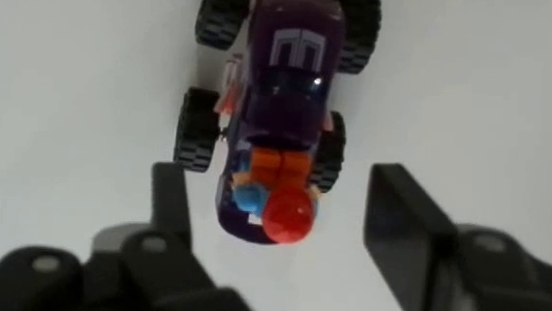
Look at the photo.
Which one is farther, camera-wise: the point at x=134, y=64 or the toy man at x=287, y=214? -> The point at x=134, y=64
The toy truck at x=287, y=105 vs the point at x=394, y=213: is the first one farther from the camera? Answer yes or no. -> Yes
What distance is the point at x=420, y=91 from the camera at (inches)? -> 10.2 in
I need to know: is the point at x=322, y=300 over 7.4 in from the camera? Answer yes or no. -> Yes
